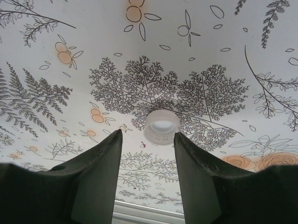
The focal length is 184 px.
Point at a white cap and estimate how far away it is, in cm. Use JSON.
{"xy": [161, 126], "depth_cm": 15.6}
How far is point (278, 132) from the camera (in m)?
0.151
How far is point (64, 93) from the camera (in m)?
0.156
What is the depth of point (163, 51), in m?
0.122
